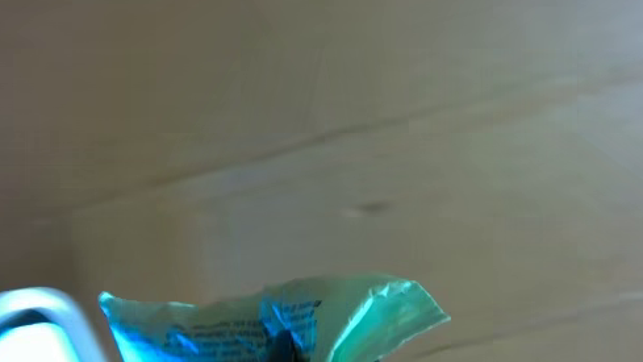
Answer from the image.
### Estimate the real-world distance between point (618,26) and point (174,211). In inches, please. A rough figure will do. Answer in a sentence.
A straight line from point (618,26) to point (174,211) would be 10 inches long.

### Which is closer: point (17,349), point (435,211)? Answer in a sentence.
Between point (17,349) and point (435,211), the one more in the foreground is point (17,349).

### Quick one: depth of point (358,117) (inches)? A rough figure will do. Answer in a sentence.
Relative to the camera, point (358,117) sits at a depth of 9 inches.

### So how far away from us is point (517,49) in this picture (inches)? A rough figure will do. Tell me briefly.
Point (517,49) is at a depth of 9 inches.

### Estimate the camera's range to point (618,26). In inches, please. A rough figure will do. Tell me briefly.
The camera's distance to point (618,26) comes out to 9 inches.

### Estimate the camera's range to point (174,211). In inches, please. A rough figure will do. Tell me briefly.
Along the camera's viewing axis, point (174,211) is 9 inches out.

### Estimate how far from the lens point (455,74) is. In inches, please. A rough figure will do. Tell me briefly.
Point (455,74) has a depth from the camera of 9 inches.

